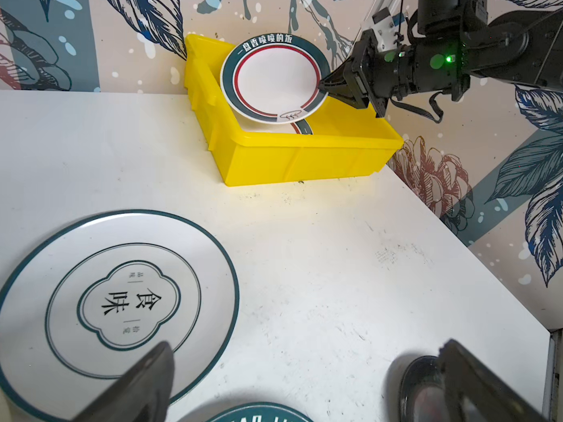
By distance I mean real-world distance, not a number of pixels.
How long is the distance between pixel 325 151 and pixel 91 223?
0.321 metres

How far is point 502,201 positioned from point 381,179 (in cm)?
25.1

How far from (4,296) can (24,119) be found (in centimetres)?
22.7

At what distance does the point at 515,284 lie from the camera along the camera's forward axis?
554mm

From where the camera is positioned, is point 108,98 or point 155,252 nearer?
point 155,252

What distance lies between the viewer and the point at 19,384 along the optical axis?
20.6 centimetres

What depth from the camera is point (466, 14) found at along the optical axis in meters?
0.264

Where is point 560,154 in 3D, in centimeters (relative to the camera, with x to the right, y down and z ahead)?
(50.8, -9.5, 44.2)

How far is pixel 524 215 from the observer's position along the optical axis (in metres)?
0.509

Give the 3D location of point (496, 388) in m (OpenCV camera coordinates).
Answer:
(0.056, 0.043, 0.067)

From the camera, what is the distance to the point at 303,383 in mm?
279

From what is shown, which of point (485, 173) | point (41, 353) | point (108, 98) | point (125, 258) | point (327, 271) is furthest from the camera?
point (485, 173)

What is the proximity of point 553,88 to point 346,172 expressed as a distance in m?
0.327

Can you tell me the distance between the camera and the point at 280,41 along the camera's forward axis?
45.5 cm

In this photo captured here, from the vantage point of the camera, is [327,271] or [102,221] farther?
[327,271]

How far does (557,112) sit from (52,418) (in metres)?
0.741

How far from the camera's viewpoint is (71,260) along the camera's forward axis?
0.269 m

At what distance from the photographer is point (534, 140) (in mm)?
465

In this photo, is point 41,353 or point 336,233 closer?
point 41,353

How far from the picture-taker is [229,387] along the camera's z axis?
0.844 ft

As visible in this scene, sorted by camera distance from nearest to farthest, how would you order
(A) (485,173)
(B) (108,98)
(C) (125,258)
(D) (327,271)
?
(C) (125,258) < (D) (327,271) < (B) (108,98) < (A) (485,173)

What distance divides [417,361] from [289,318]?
162 millimetres

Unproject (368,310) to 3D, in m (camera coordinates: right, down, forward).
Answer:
(0.119, 0.124, 0.361)
